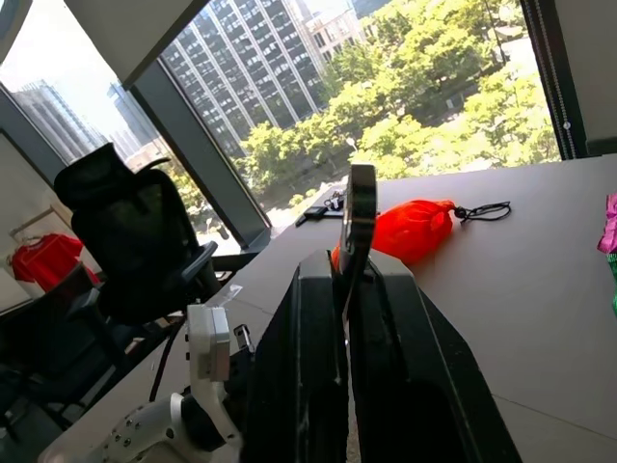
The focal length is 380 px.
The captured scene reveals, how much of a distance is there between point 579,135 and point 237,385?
0.747 m

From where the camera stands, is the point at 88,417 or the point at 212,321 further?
the point at 88,417

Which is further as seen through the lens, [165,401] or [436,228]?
[436,228]

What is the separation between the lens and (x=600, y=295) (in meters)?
0.343

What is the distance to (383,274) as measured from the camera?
7.6cm

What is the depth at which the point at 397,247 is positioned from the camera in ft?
1.716

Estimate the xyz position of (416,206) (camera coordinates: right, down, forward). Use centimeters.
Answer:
(14.9, -4.2, 53.7)

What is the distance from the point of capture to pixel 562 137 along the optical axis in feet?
2.381

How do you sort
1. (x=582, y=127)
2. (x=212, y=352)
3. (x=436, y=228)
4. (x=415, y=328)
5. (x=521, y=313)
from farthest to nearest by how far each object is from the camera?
(x=582, y=127), (x=436, y=228), (x=521, y=313), (x=212, y=352), (x=415, y=328)

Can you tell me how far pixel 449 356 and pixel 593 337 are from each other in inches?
13.29

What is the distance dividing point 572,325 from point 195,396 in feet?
1.058

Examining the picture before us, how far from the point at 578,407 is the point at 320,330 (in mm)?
314

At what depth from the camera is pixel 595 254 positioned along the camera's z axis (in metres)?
0.380

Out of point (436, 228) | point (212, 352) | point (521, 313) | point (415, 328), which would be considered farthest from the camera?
point (436, 228)

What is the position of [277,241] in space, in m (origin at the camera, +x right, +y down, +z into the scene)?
(-0.075, 0.011, 0.834)

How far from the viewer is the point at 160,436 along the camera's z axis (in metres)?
0.280

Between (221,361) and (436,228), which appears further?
(436,228)

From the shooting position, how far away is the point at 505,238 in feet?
1.531

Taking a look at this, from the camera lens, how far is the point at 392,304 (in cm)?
6.9

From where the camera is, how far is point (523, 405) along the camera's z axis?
11.95 inches

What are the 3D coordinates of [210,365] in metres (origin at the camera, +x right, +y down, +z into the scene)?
(-0.071, 0.090, 0.267)

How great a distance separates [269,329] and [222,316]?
226mm
